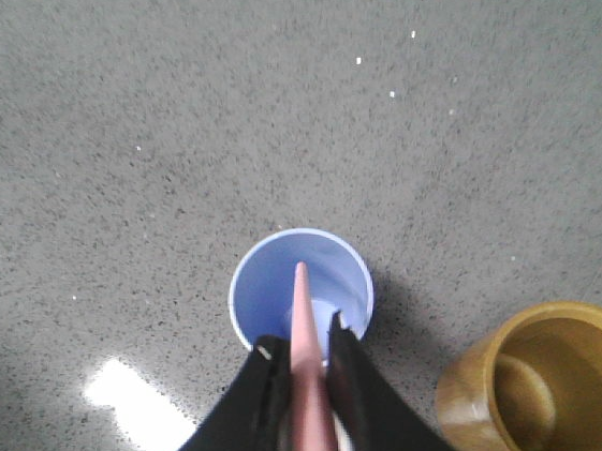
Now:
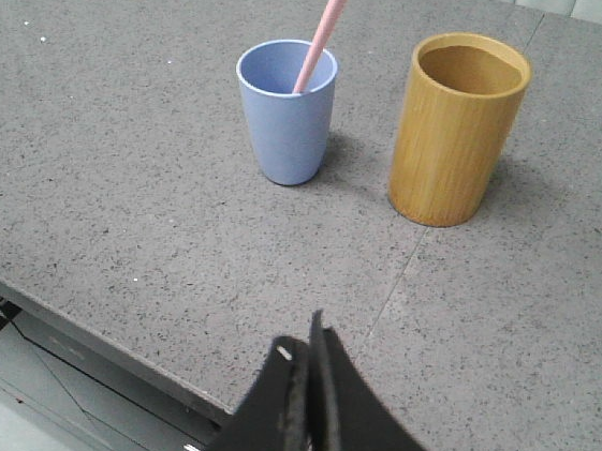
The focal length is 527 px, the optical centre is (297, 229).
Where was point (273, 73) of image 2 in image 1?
[290, 256]
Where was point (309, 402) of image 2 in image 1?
on the gripper
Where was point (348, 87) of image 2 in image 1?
[410, 182]
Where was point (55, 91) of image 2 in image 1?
[37, 162]
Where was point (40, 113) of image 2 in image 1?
[19, 201]
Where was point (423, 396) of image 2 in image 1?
out of view
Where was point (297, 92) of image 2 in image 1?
hidden
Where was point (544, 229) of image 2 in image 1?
out of view
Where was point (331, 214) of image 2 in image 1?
hidden
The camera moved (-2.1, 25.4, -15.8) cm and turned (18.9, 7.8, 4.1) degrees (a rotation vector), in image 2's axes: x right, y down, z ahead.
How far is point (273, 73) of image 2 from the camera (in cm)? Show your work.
In image 1: (290, 256)
Lens distortion: small
With the camera's turn undone = (290, 256) rotated by (-18.9, -7.8, -4.1) degrees = (223, 445)
Shift in y = 445 − 73 = 372 px
Pixels from centre = 445 − 229 = 216 px
Depth = (focal length × move down − pixels from centre × move ahead) ÷ shift = (527 × 25.4 − 216 × (-15.8)) ÷ 372 = (13385.8 − (-3412.8)) ÷ 372 = 16798.6 ÷ 372 = 45.2 cm
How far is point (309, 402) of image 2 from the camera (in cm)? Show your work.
In image 1: it moves with the camera, so can't triangulate
Depth ≈ 9.8 cm
